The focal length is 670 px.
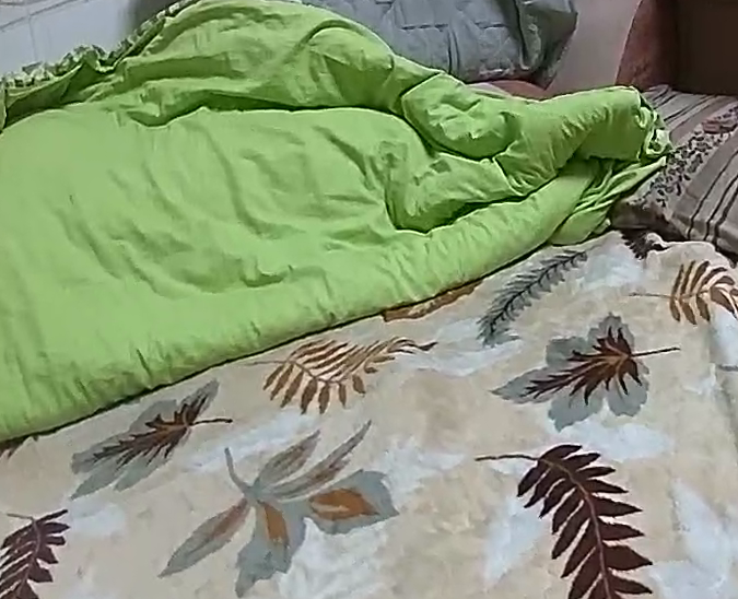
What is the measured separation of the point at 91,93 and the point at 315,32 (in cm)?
34.5

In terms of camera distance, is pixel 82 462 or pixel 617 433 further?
pixel 82 462

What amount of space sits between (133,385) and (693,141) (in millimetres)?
708

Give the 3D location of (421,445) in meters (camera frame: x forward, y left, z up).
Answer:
(0.426, -0.033, -0.094)

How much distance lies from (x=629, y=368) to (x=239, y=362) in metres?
0.365

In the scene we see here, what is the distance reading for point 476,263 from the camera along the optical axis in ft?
2.380

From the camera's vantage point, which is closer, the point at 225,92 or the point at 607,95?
the point at 607,95

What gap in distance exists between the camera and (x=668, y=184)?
0.743 m

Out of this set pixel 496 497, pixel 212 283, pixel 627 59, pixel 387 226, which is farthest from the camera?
pixel 627 59

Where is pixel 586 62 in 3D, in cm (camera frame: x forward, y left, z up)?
(102.2, -33.1, 40.2)

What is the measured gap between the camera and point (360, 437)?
461 mm

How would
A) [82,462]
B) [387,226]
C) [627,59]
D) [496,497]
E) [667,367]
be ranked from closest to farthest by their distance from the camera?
[496,497] → [667,367] → [82,462] → [387,226] → [627,59]

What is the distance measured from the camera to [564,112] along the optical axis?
29.16 inches

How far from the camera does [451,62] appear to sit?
3.329 feet

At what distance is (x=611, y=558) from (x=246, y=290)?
0.496 m

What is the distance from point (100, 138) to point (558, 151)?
57.3cm

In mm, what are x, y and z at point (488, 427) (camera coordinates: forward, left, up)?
(442, -80, -86)

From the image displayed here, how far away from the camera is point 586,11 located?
1023mm

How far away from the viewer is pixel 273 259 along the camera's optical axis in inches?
28.69

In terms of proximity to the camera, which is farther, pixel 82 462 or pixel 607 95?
pixel 607 95

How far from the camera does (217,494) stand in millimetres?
441

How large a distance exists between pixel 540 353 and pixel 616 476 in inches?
7.56

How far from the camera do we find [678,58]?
3.205 feet
